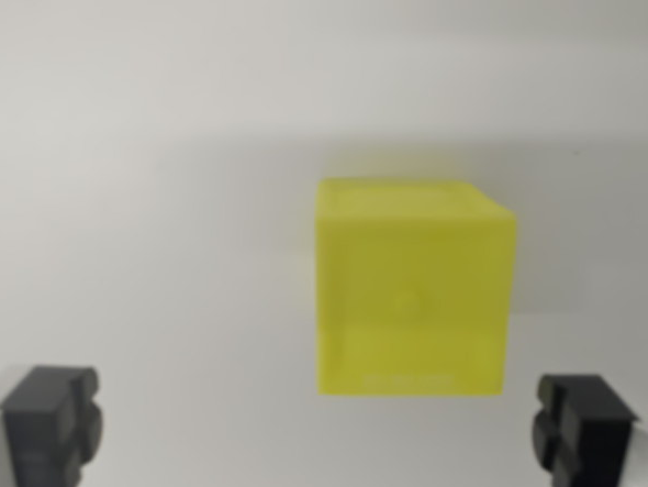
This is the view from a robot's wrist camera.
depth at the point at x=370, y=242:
151 millimeters
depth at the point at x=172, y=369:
218 millimeters
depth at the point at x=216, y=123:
192 millimeters
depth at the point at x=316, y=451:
228 millimeters
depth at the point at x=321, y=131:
193 millimeters
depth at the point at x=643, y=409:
221 millimeters
